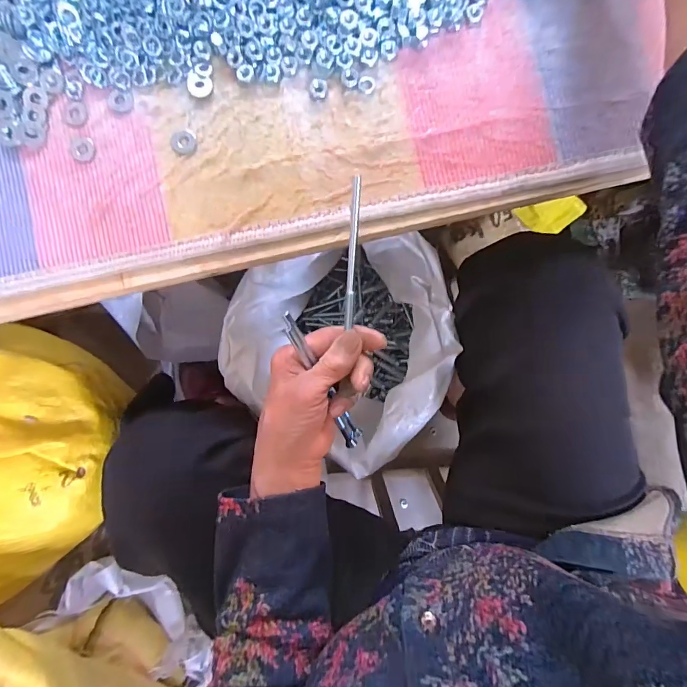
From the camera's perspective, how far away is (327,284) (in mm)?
701

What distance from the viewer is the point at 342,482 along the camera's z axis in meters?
0.812

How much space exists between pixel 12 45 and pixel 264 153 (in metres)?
0.208

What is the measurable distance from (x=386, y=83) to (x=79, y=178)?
0.251m

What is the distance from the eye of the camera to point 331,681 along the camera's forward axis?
269mm

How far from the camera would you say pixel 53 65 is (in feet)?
1.041

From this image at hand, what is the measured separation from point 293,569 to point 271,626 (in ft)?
0.141

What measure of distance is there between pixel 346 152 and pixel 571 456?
0.334 metres

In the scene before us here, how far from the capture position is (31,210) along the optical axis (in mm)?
314

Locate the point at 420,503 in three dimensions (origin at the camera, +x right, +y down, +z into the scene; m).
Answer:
(0.154, 0.321, 0.812)

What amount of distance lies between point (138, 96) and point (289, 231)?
0.161m

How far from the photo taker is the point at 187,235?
0.313 meters

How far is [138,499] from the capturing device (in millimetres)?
341

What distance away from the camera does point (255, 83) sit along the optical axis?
31.8 cm

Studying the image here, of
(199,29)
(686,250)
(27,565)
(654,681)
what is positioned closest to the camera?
(654,681)

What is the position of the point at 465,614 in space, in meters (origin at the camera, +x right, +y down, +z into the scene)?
(0.076, 0.170, 0.253)

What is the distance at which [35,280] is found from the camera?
0.312m

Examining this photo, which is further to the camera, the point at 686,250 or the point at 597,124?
the point at 597,124

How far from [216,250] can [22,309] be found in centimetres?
16.1

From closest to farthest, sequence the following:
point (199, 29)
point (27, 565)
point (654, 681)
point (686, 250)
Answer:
point (654, 681) < point (686, 250) < point (199, 29) < point (27, 565)

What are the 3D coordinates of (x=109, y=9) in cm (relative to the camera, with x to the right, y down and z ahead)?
(-17.6, -25.1, 30.5)

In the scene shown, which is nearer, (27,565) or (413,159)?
(413,159)

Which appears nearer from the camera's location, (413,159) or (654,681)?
(654,681)
